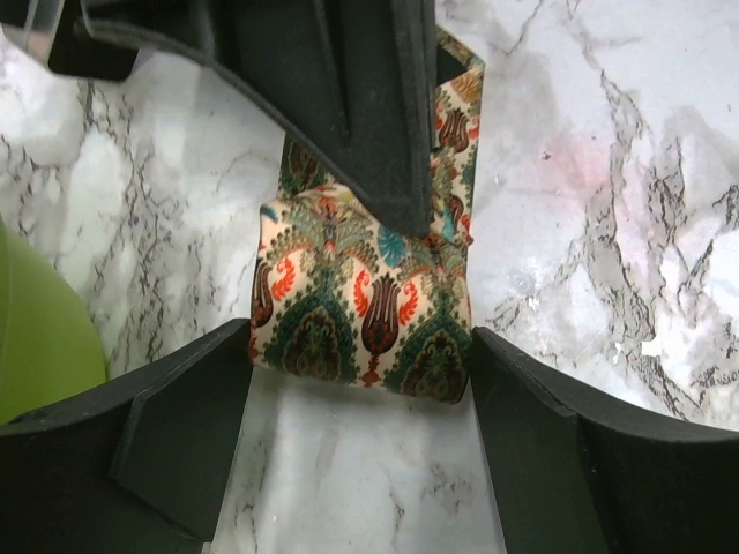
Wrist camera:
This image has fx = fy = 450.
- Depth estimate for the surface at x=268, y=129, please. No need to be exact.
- Around 19cm.
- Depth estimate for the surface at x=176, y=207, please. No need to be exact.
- Around 18cm.
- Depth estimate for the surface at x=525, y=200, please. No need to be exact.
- Around 17cm.
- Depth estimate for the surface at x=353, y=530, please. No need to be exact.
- Around 14cm.
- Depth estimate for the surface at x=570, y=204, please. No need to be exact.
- Around 17cm.
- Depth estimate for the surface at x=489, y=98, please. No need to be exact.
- Around 19cm.
